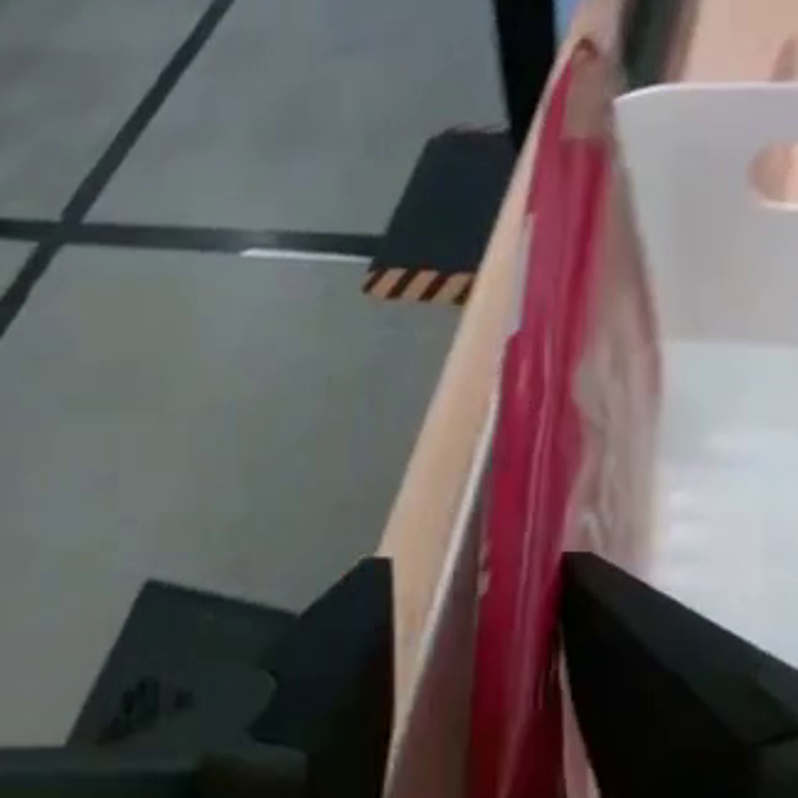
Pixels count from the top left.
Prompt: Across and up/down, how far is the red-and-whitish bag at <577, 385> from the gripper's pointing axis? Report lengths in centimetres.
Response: right by 1.5, up by 2.5

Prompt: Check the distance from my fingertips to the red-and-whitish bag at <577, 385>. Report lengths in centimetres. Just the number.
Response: 3.3

